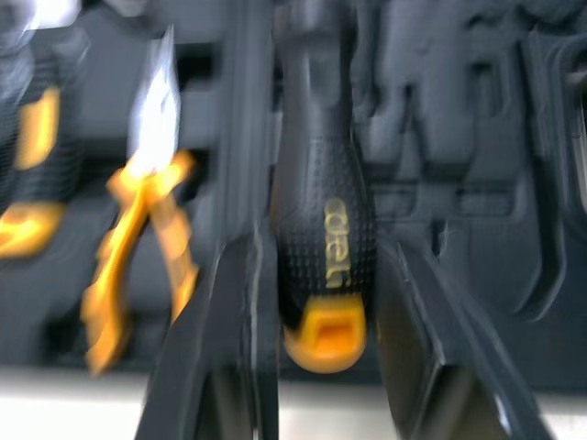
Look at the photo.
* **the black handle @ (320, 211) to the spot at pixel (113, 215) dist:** 11.6cm
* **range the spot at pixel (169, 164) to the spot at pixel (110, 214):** 3.4cm
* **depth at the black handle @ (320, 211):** 7.8cm
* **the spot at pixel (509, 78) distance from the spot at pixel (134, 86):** 17.1cm
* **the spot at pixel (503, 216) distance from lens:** 15.8cm
